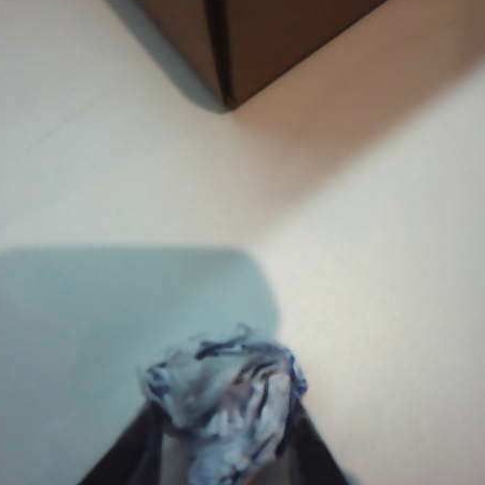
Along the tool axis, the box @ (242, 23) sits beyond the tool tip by 1.8 inches.
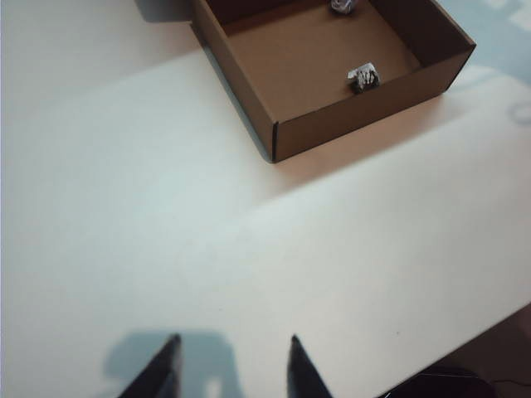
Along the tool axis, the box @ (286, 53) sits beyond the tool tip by 15.0 inches.
